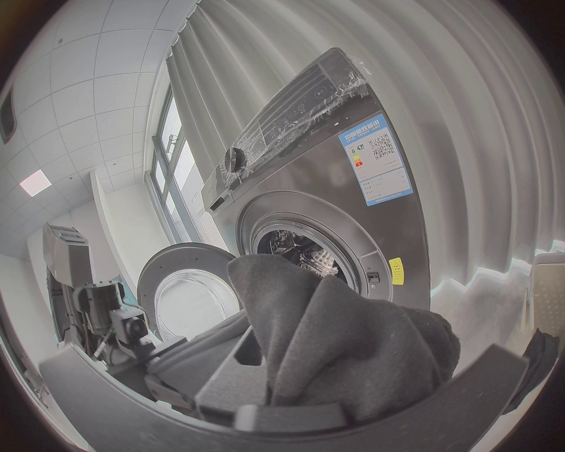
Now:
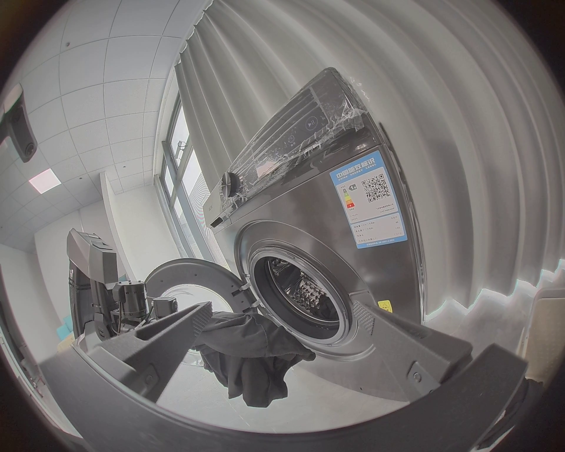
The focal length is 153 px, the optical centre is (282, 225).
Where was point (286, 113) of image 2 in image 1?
[295, 86]
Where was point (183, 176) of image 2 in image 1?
[175, 170]
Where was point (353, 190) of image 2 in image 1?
[361, 149]
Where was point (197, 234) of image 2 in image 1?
[190, 227]
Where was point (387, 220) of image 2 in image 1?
[394, 175]
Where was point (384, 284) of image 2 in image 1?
[394, 241]
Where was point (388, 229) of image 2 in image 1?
[395, 183]
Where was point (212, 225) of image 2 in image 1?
[211, 208]
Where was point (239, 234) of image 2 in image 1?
[242, 212]
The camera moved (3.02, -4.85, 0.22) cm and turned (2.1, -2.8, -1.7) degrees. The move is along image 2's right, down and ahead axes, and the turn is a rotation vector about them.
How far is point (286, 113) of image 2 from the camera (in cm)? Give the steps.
In image 1: (295, 86)
Lens distortion: too large to triangulate
Depth ~ 19.2 cm
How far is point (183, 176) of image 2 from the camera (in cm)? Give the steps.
In image 1: (175, 170)
Lens distortion: too large to triangulate
Depth ~ 230.7 cm
